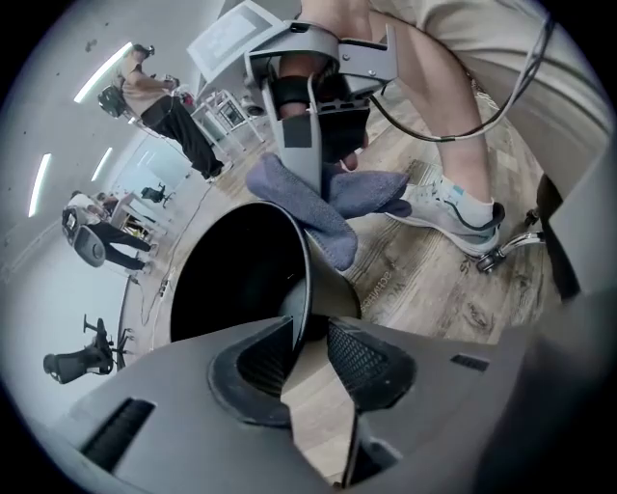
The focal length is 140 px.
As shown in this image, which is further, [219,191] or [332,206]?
[219,191]

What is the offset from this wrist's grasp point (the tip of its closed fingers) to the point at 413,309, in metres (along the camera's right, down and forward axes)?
(0.199, 0.072, 0.134)

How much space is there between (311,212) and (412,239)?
1.011ft

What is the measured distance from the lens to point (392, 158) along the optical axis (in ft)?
1.446

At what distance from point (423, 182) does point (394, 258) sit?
10.51 inches

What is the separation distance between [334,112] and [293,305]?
261 mm

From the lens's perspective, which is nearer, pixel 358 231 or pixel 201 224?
pixel 358 231

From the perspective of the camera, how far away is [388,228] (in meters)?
0.342

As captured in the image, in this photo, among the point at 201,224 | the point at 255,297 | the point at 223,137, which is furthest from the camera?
the point at 223,137

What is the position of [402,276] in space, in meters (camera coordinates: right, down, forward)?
(0.199, 0.064, 0.281)

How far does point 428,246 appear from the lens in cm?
27.9

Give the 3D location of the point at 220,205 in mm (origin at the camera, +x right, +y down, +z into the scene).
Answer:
(-606, -277, 873)

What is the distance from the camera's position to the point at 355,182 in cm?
10.8

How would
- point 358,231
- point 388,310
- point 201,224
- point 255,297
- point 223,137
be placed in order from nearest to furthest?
1. point 255,297
2. point 388,310
3. point 358,231
4. point 201,224
5. point 223,137

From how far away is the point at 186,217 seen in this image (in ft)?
3.916

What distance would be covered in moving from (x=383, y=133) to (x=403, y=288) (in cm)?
68.2

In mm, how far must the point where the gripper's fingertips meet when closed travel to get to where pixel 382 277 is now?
242

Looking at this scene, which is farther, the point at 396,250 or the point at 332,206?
the point at 396,250

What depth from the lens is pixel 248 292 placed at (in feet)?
0.747

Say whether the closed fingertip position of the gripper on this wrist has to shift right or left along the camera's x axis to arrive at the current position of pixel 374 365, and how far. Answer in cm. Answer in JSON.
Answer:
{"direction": "right", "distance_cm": 2.5}

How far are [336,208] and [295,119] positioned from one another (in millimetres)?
73

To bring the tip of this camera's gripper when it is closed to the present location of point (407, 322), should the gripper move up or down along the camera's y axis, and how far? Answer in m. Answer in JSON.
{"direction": "down", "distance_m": 0.097}

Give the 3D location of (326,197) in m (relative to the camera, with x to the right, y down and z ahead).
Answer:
(0.013, -0.040, 0.114)

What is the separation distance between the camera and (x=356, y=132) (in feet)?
0.410

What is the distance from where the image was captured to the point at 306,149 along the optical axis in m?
0.092

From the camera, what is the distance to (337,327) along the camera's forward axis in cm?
9.4

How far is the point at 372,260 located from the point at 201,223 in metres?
1.123
